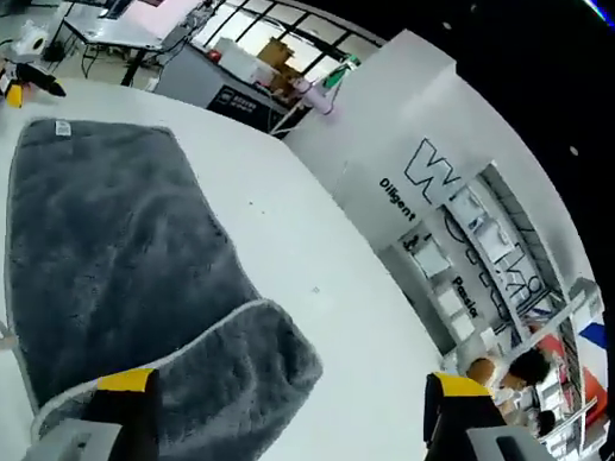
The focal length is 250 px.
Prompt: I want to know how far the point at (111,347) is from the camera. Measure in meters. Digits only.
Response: 0.151

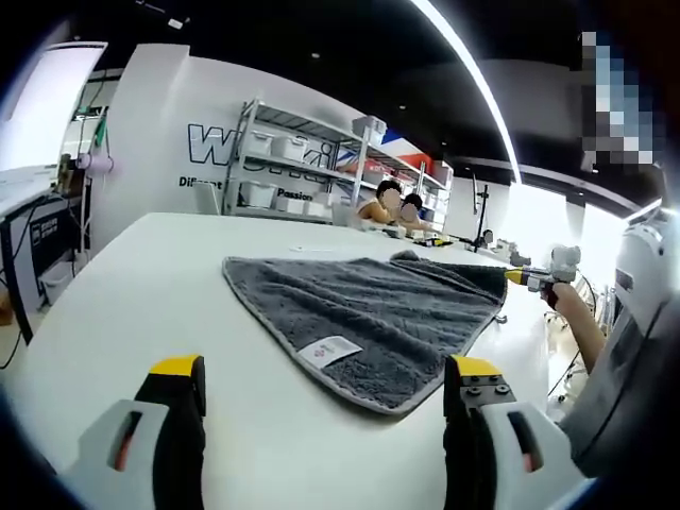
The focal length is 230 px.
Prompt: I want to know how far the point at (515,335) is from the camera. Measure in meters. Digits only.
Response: 0.259

